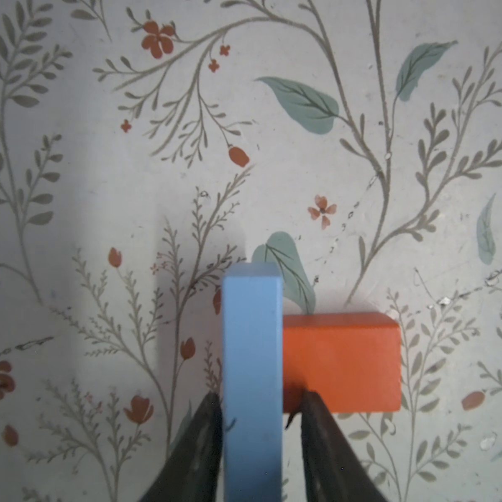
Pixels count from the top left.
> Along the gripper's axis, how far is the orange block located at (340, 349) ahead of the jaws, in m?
Around 0.010 m forward.
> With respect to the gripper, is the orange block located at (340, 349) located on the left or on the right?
Looks like right.
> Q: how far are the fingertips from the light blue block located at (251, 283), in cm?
Around 5.1 cm, I'd say.
